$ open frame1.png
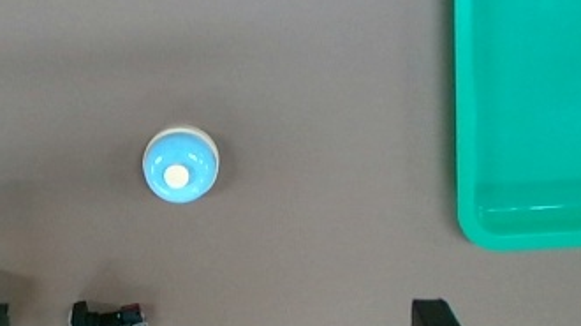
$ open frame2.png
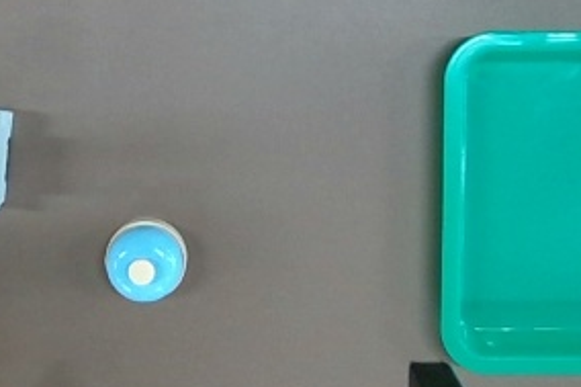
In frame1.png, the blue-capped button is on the left.
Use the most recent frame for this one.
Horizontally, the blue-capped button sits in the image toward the left.
